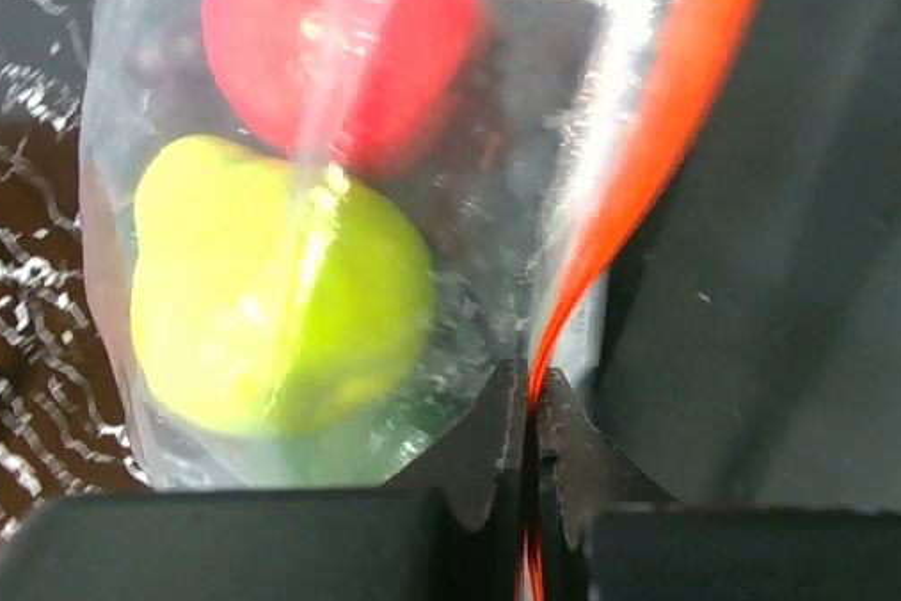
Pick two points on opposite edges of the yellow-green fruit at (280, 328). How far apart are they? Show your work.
True span ≈ 6.5 cm
Edge pixels: (276, 432), (287, 162)
Span in the image = sqrt((287 - 276)^2 + (432 - 162)^2) = 270 px
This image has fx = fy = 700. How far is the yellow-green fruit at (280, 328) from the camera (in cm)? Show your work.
Distance = focal length * true span / span in the image = 700 * 6.5 / 270 = 16.9 cm
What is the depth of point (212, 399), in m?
0.157
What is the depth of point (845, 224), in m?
0.185
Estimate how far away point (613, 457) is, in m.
0.096
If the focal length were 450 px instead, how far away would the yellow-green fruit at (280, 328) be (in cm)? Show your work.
Distance = focal length * true span / span in the image = 450 * 6.5 / 270 = 10.8 cm
